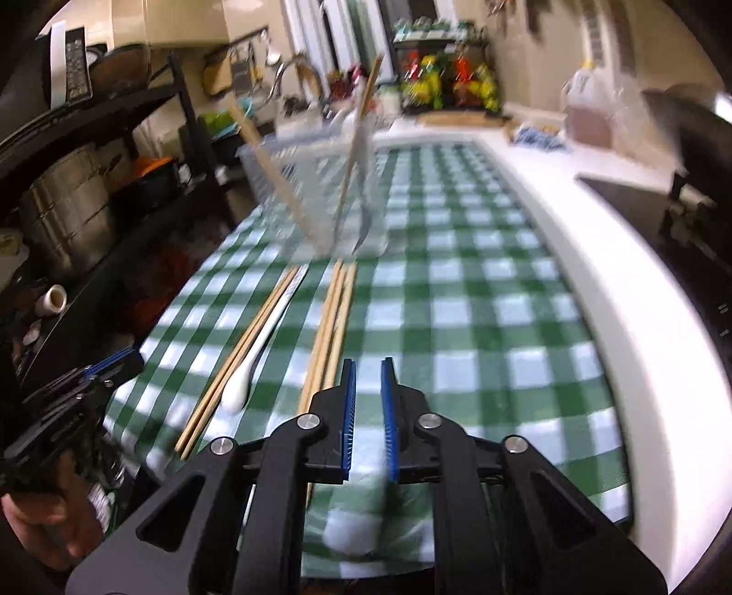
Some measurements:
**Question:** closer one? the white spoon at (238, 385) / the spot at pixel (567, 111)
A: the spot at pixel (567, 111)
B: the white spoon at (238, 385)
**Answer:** B: the white spoon at (238, 385)

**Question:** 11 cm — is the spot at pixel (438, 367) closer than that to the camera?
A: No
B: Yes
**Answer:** A: No

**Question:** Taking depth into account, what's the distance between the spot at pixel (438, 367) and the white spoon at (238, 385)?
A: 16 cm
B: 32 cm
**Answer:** A: 16 cm

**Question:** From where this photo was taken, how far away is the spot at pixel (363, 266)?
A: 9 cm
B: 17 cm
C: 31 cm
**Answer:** C: 31 cm

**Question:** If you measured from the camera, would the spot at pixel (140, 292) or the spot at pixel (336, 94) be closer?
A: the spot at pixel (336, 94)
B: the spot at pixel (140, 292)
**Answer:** B: the spot at pixel (140, 292)

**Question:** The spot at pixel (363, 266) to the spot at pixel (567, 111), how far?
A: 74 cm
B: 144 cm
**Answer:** A: 74 cm

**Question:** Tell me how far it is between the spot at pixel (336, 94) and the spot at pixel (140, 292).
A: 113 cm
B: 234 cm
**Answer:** A: 113 cm

